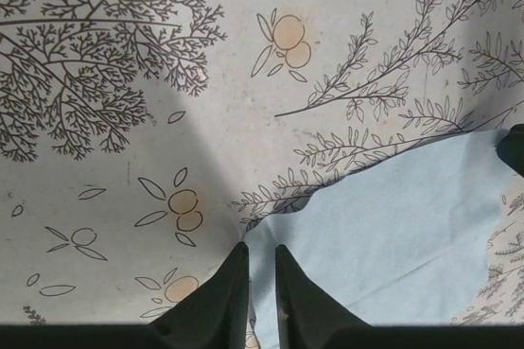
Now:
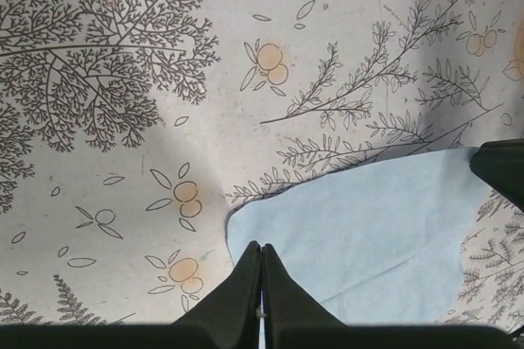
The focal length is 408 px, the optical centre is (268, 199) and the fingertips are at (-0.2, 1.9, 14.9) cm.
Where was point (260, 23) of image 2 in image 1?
out of view
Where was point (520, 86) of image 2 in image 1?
out of view
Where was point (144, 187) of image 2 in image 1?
[131, 200]
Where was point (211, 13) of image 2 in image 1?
out of view
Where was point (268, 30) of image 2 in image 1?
out of view
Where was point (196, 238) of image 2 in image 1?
[196, 254]
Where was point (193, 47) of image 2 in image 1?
[190, 21]
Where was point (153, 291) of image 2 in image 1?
[146, 315]
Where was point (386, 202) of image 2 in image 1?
[409, 200]
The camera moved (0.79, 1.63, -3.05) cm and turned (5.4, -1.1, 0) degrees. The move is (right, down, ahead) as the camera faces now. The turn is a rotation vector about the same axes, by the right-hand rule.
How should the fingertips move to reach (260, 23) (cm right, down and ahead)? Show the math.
Same point in image 1: out of view, so can't triangulate
Depth ≈ 14.7 cm
Right of the camera = (x - centre x) × depth / focal length = (260 - 268) × 14.7 / 408 = -0.3 cm
Down from the camera = (y - centre y) × depth / focal length = (23 - 199) × 14.7 / 408 = -6.3 cm
Offset = (right, down, depth) - fingertips = (-0.3, -6.3, 14.7) - (-0.2, 1.9, 14.9) = (-0.1, -8.2, -0.2) cm
Between the fingers? no
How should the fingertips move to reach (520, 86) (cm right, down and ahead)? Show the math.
Same point in image 1: out of view, so can't triangulate
Depth ≈ 21.5 cm
Right of the camera = (x - centre x) × depth / focal length = (520 - 268) × 21.5 / 408 = 13.3 cm
Down from the camera = (y - centre y) × depth / focal length = (86 - 199) × 21.5 / 408 = -6.0 cm
Offset = (right, down, depth) - fingertips = (13.3, -6.0, 21.5) - (-0.2, 1.9, 14.9) = (13.5, -7.9, 6.6) cm
Between the fingers? no
